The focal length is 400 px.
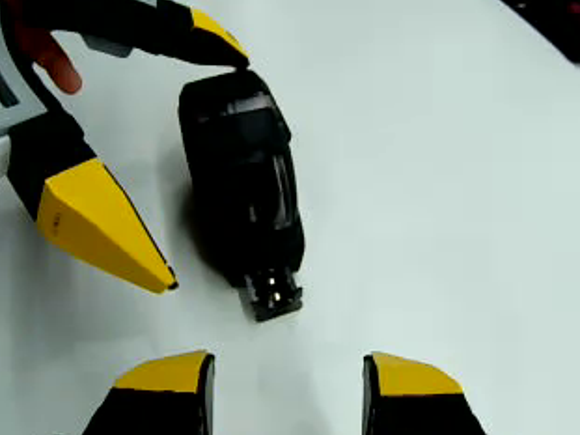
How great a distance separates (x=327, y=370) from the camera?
0.181 metres

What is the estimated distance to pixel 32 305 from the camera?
19.9 centimetres

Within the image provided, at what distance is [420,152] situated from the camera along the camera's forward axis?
0.846 ft

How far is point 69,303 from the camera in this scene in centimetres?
20.1

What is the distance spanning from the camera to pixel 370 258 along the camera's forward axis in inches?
8.49

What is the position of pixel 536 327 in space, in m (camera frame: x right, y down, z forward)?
(0.134, 0.066, 0.183)

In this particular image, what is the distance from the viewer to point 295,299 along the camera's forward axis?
0.193 m

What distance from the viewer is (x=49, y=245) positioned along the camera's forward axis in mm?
224

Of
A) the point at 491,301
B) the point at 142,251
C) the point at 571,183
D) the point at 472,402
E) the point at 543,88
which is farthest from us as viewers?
the point at 543,88

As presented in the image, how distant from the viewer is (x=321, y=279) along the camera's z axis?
0.210 meters

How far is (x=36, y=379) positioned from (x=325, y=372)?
0.156 m

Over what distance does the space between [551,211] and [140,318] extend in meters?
0.260

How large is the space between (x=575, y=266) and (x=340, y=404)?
0.164 metres

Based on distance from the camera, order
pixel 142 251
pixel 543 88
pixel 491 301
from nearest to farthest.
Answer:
pixel 142 251, pixel 491 301, pixel 543 88

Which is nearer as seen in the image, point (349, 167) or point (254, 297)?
point (254, 297)

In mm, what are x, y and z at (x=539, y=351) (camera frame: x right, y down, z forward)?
(133, 77, 174)

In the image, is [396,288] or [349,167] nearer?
[396,288]

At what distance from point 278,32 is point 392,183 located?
20.9 cm

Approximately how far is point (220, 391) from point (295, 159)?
0.152m

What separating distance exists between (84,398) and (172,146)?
7.02 inches

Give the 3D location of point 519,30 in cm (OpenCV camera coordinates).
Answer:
(26.5, -20.3, 35.9)

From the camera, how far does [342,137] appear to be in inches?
10.60

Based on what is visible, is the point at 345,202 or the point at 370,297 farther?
the point at 345,202
